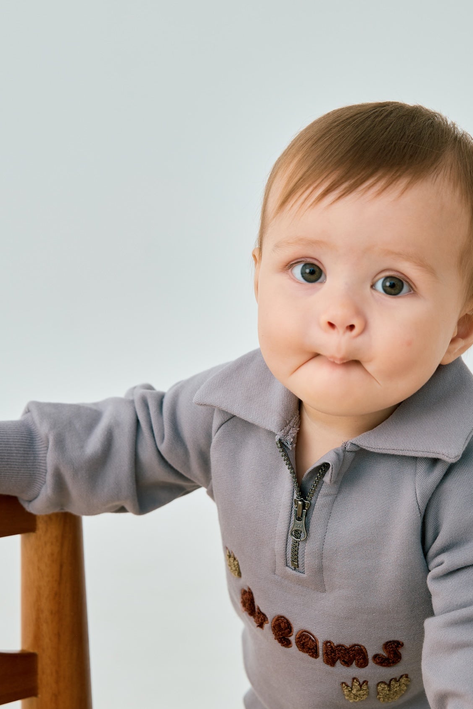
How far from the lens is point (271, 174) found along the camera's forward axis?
2.38 feet

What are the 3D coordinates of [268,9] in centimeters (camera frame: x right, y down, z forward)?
(5, -54, 183)

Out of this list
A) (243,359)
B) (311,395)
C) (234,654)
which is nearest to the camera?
(311,395)

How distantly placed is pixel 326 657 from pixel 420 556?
0.11 m

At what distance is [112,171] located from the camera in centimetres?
182

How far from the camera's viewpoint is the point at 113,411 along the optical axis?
0.78 metres

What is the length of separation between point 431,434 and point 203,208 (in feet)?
3.83

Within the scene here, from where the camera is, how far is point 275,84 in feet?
5.84

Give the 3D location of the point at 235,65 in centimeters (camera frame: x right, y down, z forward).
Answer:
(0, -45, 182)

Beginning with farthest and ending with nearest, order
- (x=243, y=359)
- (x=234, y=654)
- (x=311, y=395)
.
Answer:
(x=234, y=654) → (x=243, y=359) → (x=311, y=395)

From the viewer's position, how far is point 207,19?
6.00 feet

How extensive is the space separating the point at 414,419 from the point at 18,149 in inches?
49.3

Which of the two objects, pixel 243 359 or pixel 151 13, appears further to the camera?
pixel 151 13

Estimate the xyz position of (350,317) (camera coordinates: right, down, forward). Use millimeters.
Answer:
(63, -20, 631)

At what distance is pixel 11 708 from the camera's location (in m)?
1.71

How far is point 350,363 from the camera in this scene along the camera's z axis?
651 mm

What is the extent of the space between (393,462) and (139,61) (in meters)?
1.26

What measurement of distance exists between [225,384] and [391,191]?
20 cm

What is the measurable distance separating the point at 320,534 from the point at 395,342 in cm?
15

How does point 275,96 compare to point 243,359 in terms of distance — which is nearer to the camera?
point 243,359

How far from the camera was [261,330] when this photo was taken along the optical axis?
684 mm

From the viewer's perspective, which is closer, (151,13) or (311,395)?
(311,395)

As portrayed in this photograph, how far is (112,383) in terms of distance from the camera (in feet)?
5.69
